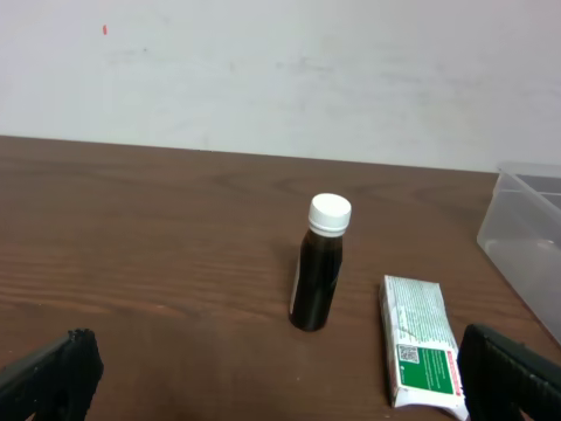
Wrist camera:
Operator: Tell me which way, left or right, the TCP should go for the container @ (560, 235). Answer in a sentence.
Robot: With respect to the fingers, the container @ (560, 235) is located on the right.
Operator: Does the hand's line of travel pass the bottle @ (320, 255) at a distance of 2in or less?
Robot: No.
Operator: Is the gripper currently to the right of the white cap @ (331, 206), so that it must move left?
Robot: No.
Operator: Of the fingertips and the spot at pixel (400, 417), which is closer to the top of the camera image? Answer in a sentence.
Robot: The fingertips are closer to the top edge than the spot at pixel (400, 417).
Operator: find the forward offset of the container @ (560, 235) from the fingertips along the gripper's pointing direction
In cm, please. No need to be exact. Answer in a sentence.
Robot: The gripper's remaining advance to be level with the container @ (560, 235) is 22cm.
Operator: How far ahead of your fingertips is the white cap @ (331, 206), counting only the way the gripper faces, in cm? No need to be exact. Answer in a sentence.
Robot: Projected onto the approach axis, the distance from the fingertips to the white cap @ (331, 206) comes to 17cm.
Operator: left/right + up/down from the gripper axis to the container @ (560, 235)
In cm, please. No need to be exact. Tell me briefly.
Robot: Shift 25cm right and 9cm down.
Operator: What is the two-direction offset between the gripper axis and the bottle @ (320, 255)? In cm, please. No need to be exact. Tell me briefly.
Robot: It's 4cm right and 8cm down.
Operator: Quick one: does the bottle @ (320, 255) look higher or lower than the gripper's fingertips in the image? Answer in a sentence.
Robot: The bottle @ (320, 255) is higher in the image.
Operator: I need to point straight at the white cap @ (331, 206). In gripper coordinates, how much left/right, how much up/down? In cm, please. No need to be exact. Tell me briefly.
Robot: Go 4cm right and 4cm down.
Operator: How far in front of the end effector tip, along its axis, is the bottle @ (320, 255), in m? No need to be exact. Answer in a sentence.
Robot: In the pointing direction, the distance still to close between the jaws and the bottle @ (320, 255) is 0.17m.
